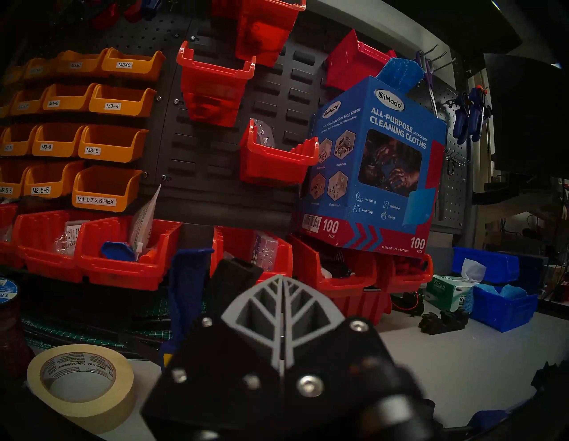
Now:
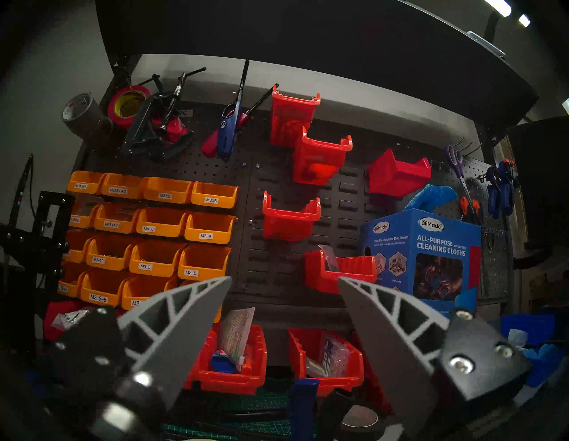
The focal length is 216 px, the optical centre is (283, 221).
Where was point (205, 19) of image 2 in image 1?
out of view
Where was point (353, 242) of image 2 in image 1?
[301, 137]
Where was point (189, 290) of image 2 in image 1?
on the gripper
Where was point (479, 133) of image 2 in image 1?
[455, 62]
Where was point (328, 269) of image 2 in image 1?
[259, 143]
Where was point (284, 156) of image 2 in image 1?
[227, 29]
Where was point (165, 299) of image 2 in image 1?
on the gripper
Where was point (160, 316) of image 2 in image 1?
on the gripper
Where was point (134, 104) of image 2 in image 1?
out of view
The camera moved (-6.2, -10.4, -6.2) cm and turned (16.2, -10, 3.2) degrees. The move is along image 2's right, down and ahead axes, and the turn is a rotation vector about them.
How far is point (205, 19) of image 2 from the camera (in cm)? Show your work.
Match in image 1: out of view, so can't triangulate
Depth ≈ 48.6 cm
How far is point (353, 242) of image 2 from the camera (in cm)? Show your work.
Match in image 1: (301, 137)
Lens distortion: small
Without the rotation = (301, 137) rotated by (-16.2, 10, -3.2) degrees = (335, 199)
Shift in y = 199 - 242 = -43 px
Pixels from centre = 199 - 221 = -22 px
Depth = (focal length * move down - pixels from centre * move ahead) / shift = (216 * (-10.4) - (-22) * (-6.2)) / (-43) = (-2246.4 - 136.4) / (-43) = -2382.8 / (-43) = 55.4 cm
